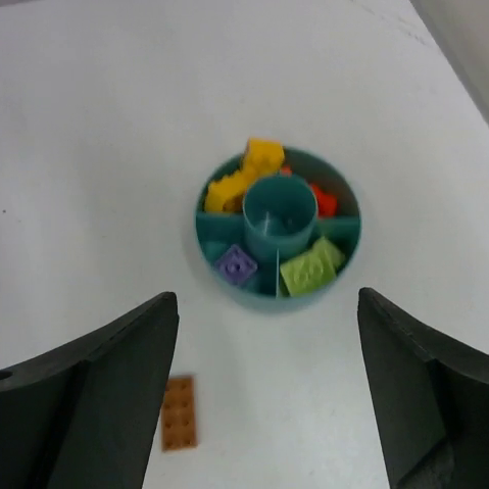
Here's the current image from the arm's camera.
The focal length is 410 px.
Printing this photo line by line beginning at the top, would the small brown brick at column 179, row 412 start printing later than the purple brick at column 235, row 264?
yes
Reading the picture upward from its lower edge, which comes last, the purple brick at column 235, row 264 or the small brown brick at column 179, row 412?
the purple brick
